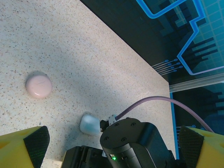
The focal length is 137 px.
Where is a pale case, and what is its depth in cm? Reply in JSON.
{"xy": [90, 124], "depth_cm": 33.7}
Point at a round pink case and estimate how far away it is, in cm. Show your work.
Location: (39, 85)
Edges: (39, 75), (39, 98)
Apparent size = 98 - 75 = 23 px
Physical size ≈ 4.7 cm
Depth = focal length · physical size / apparent size = 137 · 4.7 / 23 = 28.0 cm
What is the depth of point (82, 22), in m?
0.435
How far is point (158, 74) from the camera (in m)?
0.800
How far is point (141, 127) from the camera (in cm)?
15.8
